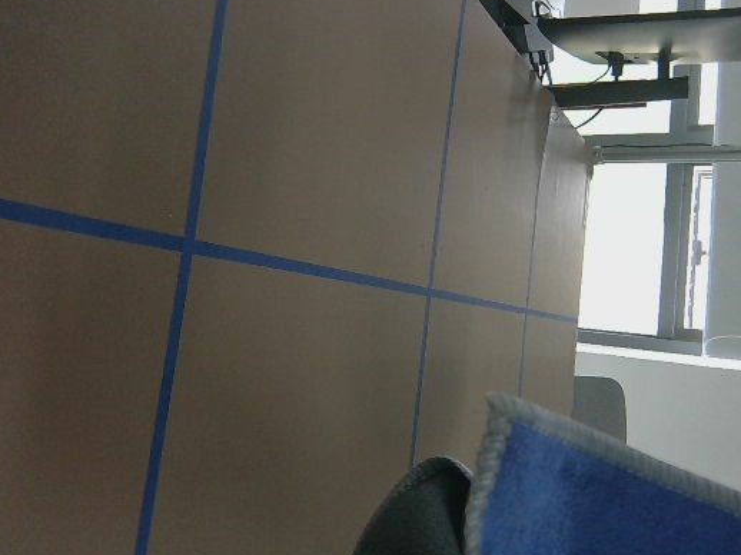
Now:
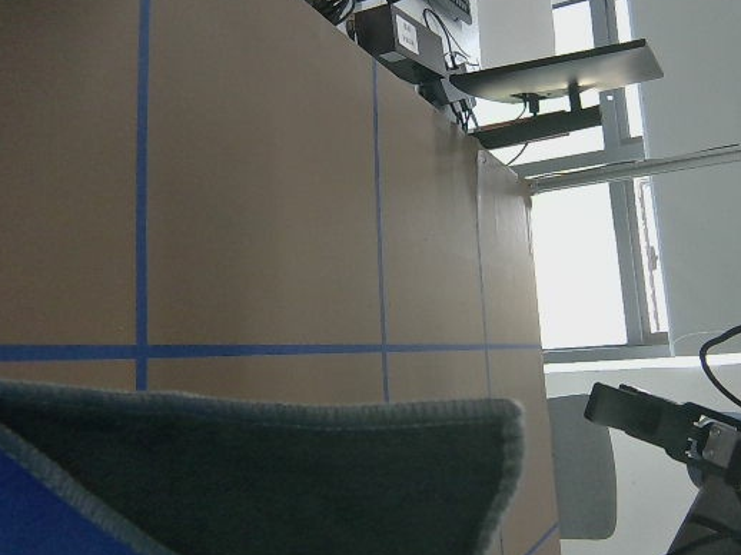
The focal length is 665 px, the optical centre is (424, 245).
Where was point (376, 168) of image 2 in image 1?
[450, 102]
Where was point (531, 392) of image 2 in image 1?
[562, 366]
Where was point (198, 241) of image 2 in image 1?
[262, 139]
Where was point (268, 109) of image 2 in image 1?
[352, 13]
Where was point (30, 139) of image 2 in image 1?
out of view
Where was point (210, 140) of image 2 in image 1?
[290, 34]
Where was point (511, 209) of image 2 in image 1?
[572, 174]
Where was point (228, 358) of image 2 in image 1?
[275, 271]
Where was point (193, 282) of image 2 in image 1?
[251, 183]
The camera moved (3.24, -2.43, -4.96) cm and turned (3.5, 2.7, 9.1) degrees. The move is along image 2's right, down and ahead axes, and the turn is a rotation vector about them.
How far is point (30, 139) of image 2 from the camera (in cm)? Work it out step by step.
In image 1: out of view, so can't triangulate
Estimated depth ≈ 44.0 cm
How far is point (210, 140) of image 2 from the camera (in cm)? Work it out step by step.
In image 1: (290, 34)
Lens distortion: small
Corrected for the turn = (290, 34) rotated by (-3.5, -2.7, -9.1) degrees = (231, 102)
Shift in y = 102 - 140 = -38 px
Pixels from centre = 102 - 245 = -143 px
Depth = (focal length * move down - pixels from centre * move ahead) / shift = (665 * (-2.43) - (-143) * (-4.96)) / (-38) = (-1615.95 - 709.28) / (-38) = -2325.23 / (-38) = 61.2 cm
